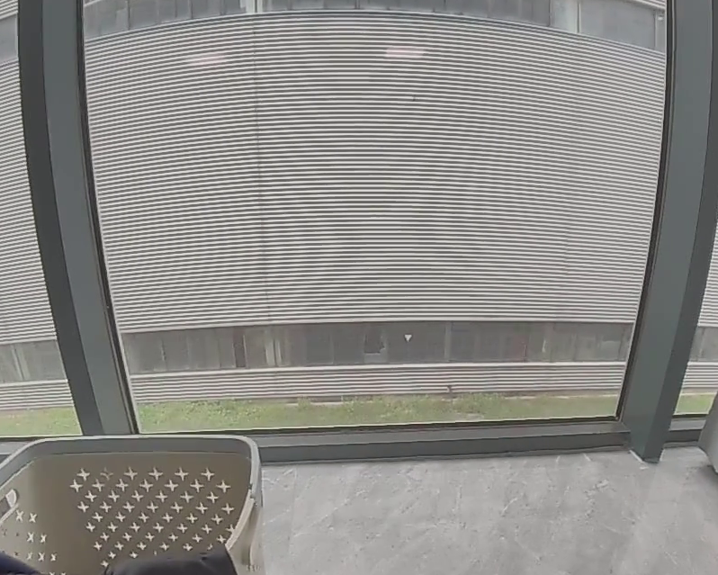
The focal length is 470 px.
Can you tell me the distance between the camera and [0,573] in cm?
34.7

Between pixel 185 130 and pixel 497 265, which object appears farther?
pixel 497 265

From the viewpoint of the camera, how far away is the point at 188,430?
1.210 metres

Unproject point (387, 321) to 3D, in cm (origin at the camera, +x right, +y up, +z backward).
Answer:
(7.1, -8.4, -118.9)

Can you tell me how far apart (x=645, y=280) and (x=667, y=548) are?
0.717m

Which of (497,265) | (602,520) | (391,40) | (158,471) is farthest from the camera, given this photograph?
(497,265)

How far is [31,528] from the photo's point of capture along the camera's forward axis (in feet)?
1.729

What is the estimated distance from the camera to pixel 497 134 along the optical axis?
1115 millimetres

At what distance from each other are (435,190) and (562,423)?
2.446 feet

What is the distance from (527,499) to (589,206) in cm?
75.2

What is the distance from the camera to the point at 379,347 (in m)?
1.200

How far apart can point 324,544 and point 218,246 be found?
2.384ft

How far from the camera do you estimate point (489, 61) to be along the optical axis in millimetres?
1078

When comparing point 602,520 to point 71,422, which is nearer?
point 602,520

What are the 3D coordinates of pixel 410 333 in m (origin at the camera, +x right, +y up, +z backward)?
(0.132, -0.114, -1.199)

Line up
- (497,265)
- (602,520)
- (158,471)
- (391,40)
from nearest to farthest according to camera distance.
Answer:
(158,471), (602,520), (391,40), (497,265)

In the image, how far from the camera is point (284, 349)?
1.185 metres

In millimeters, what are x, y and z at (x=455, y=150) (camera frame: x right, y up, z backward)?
(224, 327, -1117)

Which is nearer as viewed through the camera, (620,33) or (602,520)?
(602,520)

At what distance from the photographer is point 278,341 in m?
1.180

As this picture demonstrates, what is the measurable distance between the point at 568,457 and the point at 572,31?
1093 millimetres

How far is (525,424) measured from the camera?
4.096ft

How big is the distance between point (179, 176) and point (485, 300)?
80.1 centimetres
